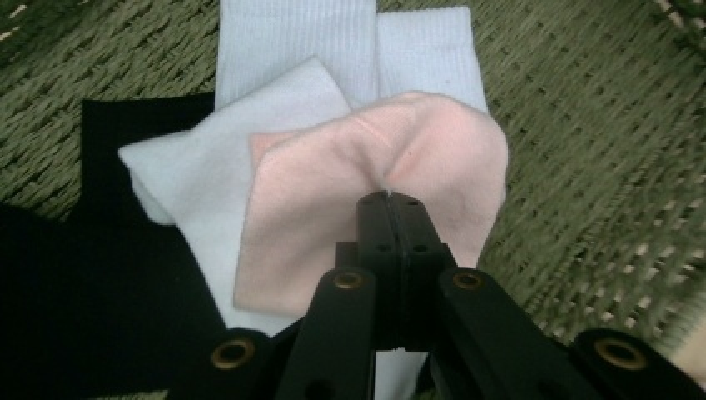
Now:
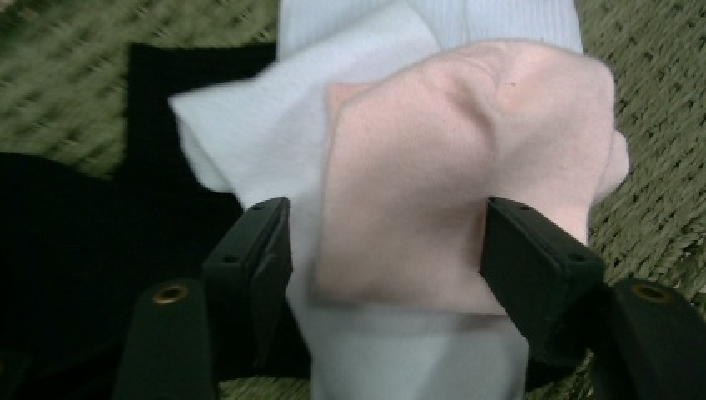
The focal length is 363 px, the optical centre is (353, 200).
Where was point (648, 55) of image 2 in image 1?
[542, 91]
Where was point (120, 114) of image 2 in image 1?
[78, 158]
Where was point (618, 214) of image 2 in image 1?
[520, 228]
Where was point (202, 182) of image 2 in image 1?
[150, 218]
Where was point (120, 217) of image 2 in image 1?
[77, 251]
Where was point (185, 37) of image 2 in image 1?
[134, 89]
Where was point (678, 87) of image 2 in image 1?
[568, 117]
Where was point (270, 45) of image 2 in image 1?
[210, 94]
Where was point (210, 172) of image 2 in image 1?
[156, 209]
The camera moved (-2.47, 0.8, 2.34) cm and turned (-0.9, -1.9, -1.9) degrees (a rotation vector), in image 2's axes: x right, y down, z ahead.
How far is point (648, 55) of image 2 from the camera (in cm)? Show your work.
Same point in image 1: (542, 91)
Lens distortion: small
Without the rotation = (542, 91) rotated by (0.9, 1.9, 1.9) degrees = (562, 89)
Parallax in x = 562 - 648 = -86 px
Pixels from centre = 562 - 353 = 209 px
Depth = (focal length * move right - pixels from centre * move ahead) / parallax = (363 * (-2.47) - 209 * 2.34) / (-86) = (-896.61 - 489.06) / (-86) = -1385.67 / (-86) = 16.1 cm
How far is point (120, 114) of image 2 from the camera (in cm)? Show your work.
Same point in image 1: (78, 158)
Lens distortion: small
Without the rotation = (78, 158) rotated by (0.9, 1.9, 1.9) degrees = (98, 145)
Parallax in y = 145 - 114 = 31 px
Pixels from centre = 145 - 200 = -55 px
Depth = (focal length * move down - pixels from centre * move ahead) / parallax = (363 * 0.8 - (-55) * 2.34) / 31 = (290.4 - (-128.7)) / 31 = 419.1 / 31 = 13.5 cm
